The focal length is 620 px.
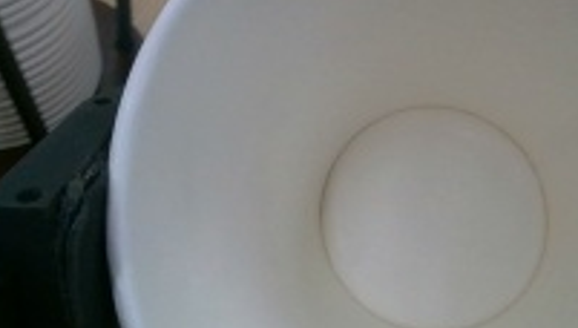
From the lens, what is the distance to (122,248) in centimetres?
6.7

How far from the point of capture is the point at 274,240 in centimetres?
9.2

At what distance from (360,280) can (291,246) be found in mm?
18

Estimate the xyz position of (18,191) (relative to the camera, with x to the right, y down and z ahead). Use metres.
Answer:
(-0.027, 0.003, 0.064)

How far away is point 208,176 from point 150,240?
0.013 metres

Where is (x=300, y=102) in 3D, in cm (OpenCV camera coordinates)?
(0.2, -0.9, 8.9)

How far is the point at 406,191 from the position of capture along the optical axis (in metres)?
0.108

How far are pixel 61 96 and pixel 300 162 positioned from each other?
0.169 m

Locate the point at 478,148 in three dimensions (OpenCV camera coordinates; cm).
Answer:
(3.1, -0.3, 10.1)

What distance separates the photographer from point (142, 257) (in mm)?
68

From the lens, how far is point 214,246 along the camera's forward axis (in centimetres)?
8.0

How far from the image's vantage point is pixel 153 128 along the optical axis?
69mm

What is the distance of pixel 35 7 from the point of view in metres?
0.202

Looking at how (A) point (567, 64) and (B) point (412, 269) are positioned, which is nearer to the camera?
(A) point (567, 64)

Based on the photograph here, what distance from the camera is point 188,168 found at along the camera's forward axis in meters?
0.076

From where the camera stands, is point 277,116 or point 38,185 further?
point 277,116

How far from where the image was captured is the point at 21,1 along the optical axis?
7.66 inches

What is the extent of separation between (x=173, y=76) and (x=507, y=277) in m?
0.061

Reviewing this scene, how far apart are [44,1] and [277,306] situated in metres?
0.158

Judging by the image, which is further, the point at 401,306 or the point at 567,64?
the point at 401,306

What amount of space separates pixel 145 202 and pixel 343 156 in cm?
5.1
